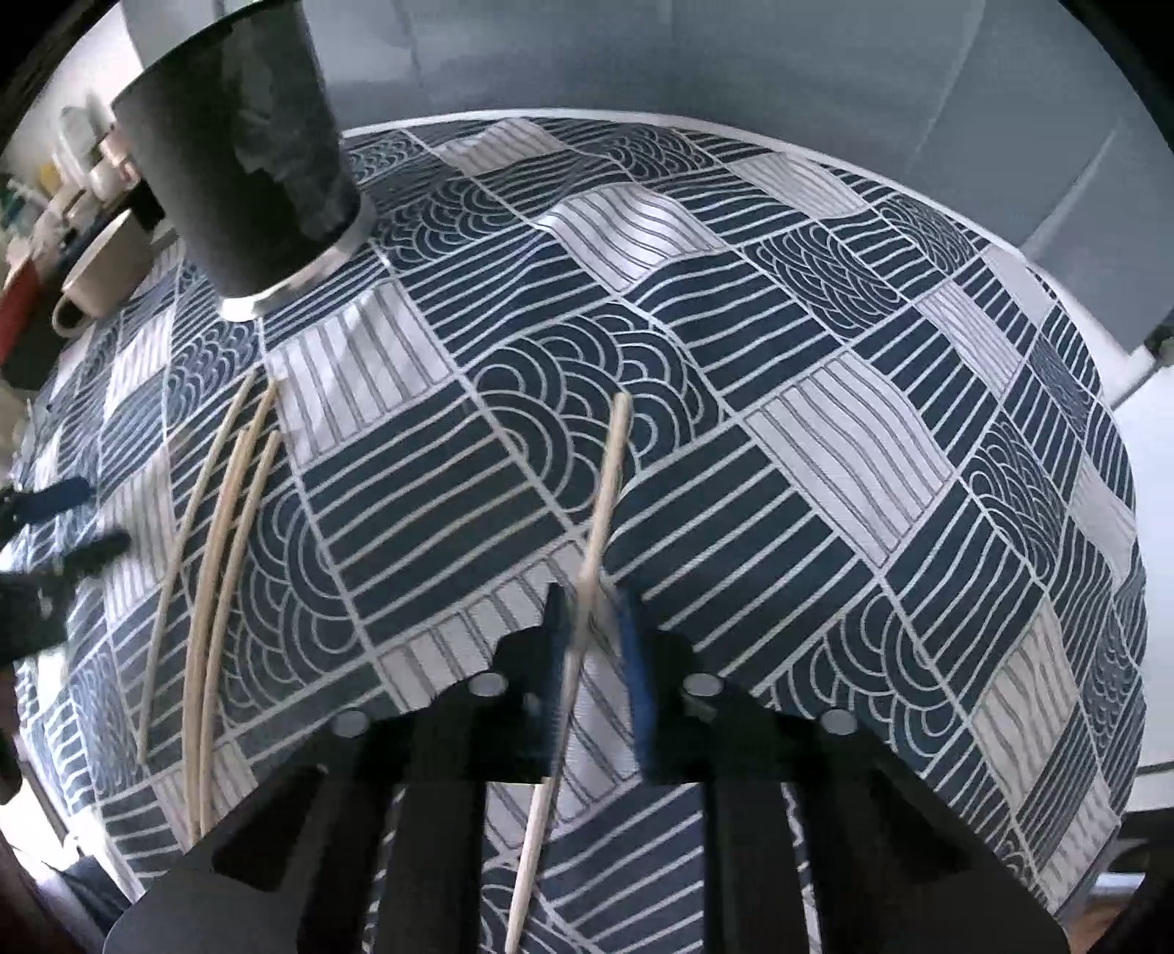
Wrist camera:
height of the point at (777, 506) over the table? 0 mm
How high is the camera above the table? 135 mm
